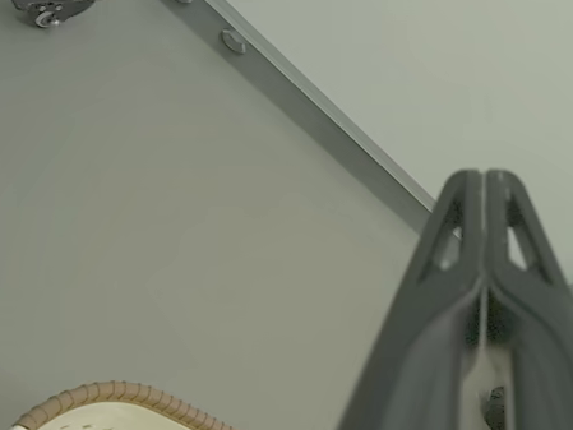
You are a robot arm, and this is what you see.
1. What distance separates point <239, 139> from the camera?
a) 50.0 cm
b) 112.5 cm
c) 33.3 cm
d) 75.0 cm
d)
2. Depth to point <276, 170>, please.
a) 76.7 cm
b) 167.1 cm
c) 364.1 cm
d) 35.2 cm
a)
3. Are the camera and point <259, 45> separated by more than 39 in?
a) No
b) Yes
a)
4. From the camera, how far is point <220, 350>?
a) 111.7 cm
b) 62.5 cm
b)
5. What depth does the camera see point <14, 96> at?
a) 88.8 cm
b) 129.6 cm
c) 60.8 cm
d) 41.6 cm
c)
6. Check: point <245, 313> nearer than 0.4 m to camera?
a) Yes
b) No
b)
